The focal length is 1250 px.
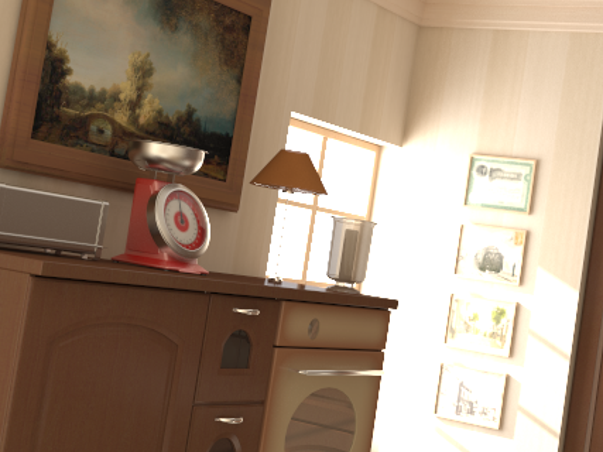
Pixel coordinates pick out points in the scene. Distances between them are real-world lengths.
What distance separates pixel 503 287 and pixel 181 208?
1.63 metres

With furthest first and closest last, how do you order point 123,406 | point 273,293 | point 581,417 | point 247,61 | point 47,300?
point 581,417 > point 247,61 > point 273,293 > point 123,406 > point 47,300

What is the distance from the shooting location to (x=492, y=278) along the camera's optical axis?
177 inches

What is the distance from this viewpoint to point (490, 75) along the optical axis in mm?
4582

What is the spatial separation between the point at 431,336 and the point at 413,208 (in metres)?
0.49

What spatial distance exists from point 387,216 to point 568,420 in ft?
3.34

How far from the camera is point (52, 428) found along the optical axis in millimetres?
2687

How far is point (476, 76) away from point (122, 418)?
227 cm

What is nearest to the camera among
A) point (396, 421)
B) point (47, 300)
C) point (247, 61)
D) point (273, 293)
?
point (47, 300)

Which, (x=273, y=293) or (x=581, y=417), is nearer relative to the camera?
(x=273, y=293)

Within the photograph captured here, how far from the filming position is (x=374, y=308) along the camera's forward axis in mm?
3788

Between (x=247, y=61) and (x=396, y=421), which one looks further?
(x=396, y=421)

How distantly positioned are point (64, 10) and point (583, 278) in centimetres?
209

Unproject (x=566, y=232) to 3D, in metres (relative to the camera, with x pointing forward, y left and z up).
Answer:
(4.36, -0.93, -0.02)

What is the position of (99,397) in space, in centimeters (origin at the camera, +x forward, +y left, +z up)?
(280, 44, -38)

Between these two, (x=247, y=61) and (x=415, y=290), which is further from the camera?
(x=415, y=290)

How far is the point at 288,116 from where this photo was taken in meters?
4.11

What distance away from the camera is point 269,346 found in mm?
3310

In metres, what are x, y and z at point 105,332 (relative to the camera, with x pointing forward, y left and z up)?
(2.79, 0.43, -0.23)

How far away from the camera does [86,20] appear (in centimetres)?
326

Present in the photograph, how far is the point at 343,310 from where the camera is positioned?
3.59m

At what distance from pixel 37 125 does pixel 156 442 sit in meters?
0.85

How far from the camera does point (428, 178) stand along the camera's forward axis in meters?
4.68
